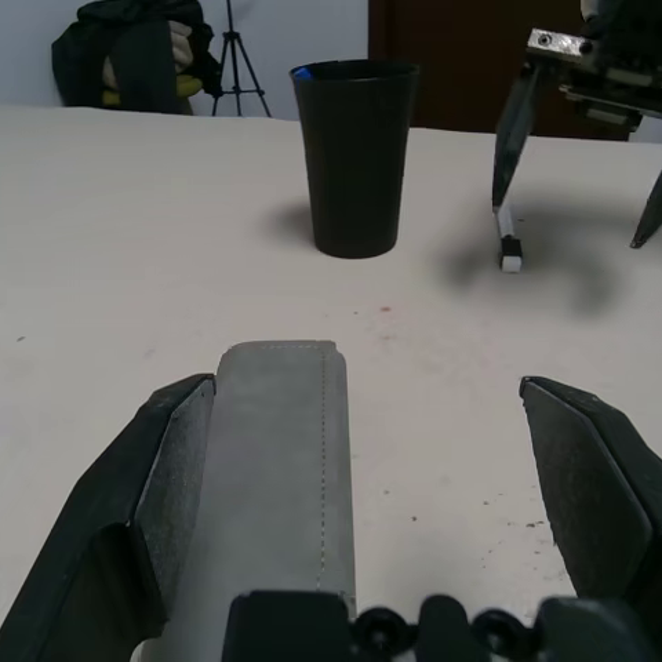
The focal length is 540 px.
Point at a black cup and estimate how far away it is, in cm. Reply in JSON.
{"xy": [357, 102], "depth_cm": 30.5}
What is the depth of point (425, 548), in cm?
18.7
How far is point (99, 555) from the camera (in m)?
0.074
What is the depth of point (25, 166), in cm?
59.9
